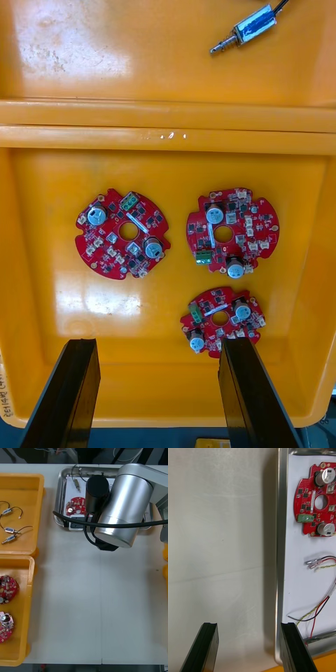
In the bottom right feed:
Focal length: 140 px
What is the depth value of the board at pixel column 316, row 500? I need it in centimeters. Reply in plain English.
Roughly 18.9 centimeters.
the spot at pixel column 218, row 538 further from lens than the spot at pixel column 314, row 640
No.
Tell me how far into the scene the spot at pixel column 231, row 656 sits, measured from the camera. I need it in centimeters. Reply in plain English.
It's about 23.7 centimeters away.
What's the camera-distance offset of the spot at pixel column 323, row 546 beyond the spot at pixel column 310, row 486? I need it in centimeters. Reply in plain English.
Around 3.6 centimeters, I think.
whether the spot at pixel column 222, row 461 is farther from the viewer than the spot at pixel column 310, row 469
No.
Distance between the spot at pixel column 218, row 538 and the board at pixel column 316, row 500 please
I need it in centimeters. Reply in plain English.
It's about 14.3 centimeters.
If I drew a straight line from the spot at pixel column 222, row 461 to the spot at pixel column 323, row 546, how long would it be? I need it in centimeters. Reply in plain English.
I'd say 18.0 centimeters.
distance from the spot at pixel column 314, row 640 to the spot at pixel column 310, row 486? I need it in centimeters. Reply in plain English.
27.7 centimeters
